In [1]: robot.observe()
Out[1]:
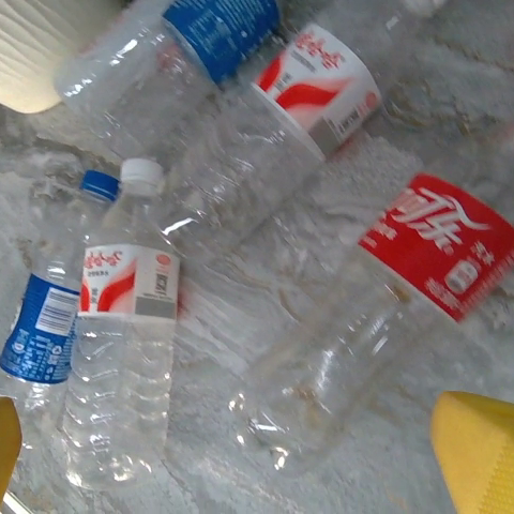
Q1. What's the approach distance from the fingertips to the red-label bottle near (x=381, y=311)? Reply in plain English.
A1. For the fingertips to be even with the red-label bottle near (x=381, y=311), the arm must advance 14 cm.

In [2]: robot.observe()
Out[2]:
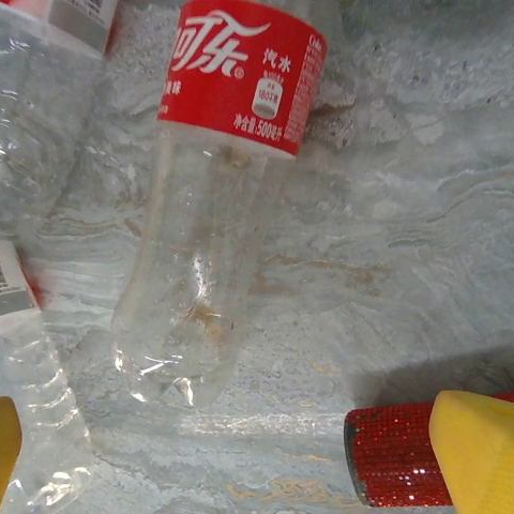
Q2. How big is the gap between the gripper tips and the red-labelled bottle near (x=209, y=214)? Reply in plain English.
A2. Distance from the fingertips to the red-labelled bottle near (x=209, y=214): 14 cm.

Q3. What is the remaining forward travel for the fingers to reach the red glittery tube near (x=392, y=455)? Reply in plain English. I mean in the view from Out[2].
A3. Ignoring sideways offset, the red glittery tube near (x=392, y=455) is ahead of the fingertips along the tool axis by 4 cm.

